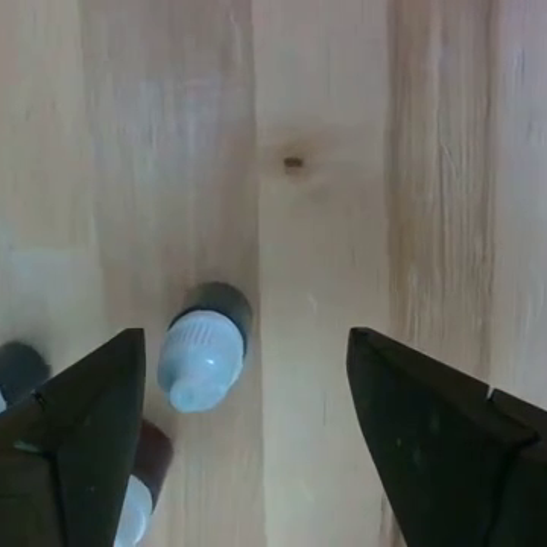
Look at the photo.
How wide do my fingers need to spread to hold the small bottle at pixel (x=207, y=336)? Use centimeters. 1.7 cm
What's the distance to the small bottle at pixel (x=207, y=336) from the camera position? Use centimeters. 10.4 cm
